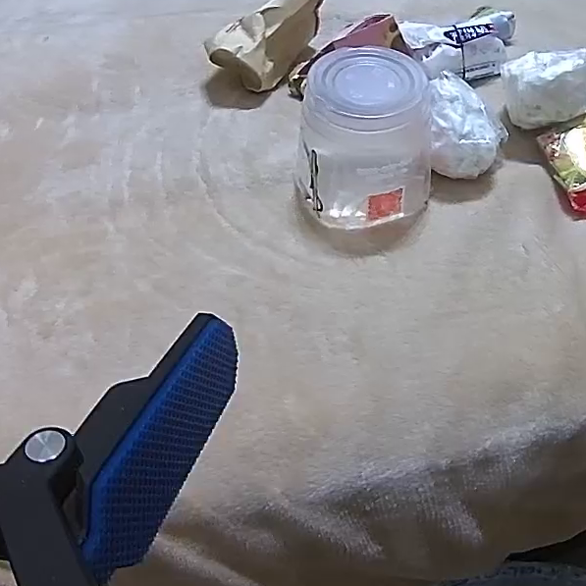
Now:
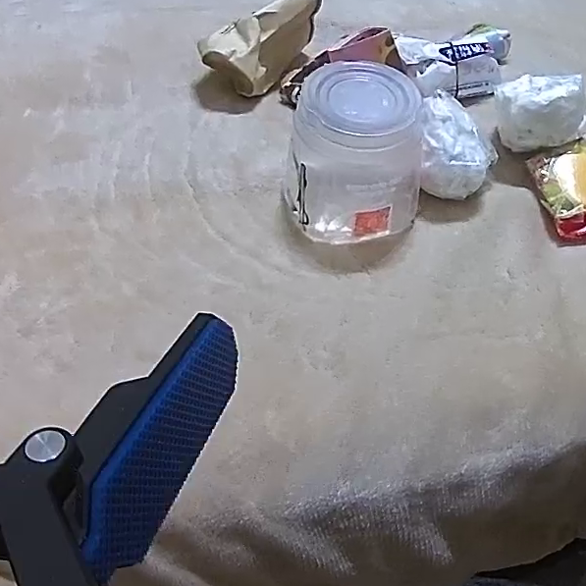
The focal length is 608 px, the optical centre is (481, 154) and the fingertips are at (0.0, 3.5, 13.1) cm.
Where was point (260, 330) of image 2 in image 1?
[277, 319]
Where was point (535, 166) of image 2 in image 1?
[545, 142]
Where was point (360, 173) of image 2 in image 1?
[370, 156]
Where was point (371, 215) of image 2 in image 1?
[384, 198]
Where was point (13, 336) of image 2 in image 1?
[32, 338]
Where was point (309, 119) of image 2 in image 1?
[317, 106]
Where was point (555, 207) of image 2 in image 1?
[567, 181]
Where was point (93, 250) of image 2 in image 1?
[107, 251]
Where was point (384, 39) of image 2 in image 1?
[388, 25]
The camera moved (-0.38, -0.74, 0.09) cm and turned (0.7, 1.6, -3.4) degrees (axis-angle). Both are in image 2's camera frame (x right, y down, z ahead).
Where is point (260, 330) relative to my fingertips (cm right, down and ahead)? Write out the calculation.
In image 1: (277, 319)
Lens distortion: too large to triangulate
Depth ≈ 24.2 cm
Right of the camera ≈ -9.5 cm
Down from the camera ≈ 7.6 cm
Offset = (right, down, depth) − fingertips = (-9.5, 7.6, 24.2) − (0.0, 3.5, 13.1) = (-9.5, 4.1, 11.1) cm
Is that point where the fingertips would close? no
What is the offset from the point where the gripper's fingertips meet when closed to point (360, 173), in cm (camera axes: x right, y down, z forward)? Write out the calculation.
In image 1: (370, 156)
Lens distortion: small
With the camera's turn undone = (370, 156) rotated by (-0.7, -1.6, 3.4) degrees = (352, 156)
Shift in y = 156 − 173 = -17 px
Pixels from centre = 156 − 154 = 2 px
Depth = (focal length × move down − pixels from centre × move ahead) ÷ shift = (608 × (-0.74) − 2 × 0.09) ÷ (-17) = (-449.92 − 0.18) ÷ (-17) = -450.1 ÷ (-17) = 26.5 cm
Right of the camera = (x − centre x) × depth ÷ focal length = (360 − 481) × 26.5 ÷ 608 = -5.3 cm
Down from the camera = (y − centre y) × depth ÷ focal length = (173 − 154) × 26.5 ÷ 608 = 0.8 cm
Offset = (right, down, depth) − fingertips = (-5.3, 0.8, 26.5) − (0.0, 3.5, 13.1) = (-5.3, -2.7, 13.4) cm
Is that point where the fingertips would close? no
